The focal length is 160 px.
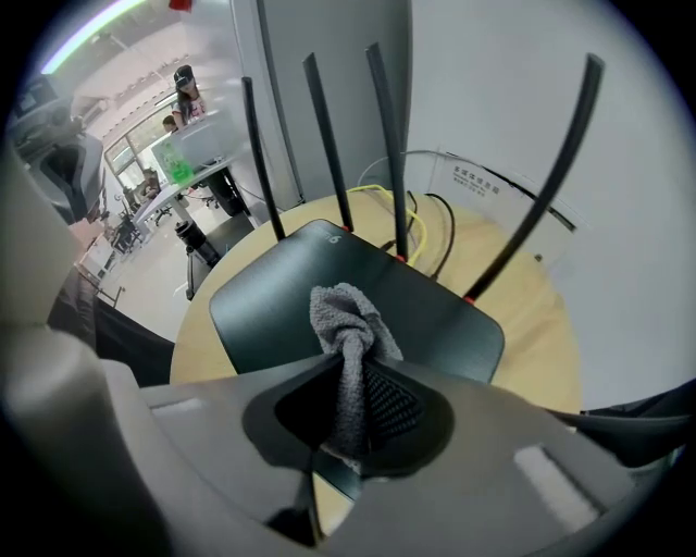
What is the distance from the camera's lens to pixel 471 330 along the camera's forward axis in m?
0.110

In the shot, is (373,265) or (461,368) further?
(373,265)

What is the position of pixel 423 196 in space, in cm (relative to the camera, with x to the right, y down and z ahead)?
(15.6, -16.6, 31.1)

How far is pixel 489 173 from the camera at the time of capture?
8.64 inches

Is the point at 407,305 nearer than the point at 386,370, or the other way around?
the point at 386,370

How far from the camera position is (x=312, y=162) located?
34.0 centimetres

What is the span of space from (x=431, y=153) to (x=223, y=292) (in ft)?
1.519

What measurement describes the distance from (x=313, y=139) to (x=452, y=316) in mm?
421

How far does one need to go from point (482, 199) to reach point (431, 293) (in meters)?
0.280

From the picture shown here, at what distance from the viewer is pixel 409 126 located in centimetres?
30.1

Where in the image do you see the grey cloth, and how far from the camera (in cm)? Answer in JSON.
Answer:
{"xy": [346, 320], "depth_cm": 10.9}

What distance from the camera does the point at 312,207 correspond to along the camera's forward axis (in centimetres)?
30.9

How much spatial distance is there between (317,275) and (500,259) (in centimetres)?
15.5

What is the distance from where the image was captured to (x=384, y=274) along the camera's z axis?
0.488ft

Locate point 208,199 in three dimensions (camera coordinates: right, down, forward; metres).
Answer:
(-2.578, -1.366, 2.284)

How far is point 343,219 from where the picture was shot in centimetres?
19.9

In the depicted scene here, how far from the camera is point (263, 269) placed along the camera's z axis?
6.51 inches

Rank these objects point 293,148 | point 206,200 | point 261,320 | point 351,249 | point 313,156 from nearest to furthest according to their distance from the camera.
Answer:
1. point 261,320
2. point 351,249
3. point 293,148
4. point 313,156
5. point 206,200
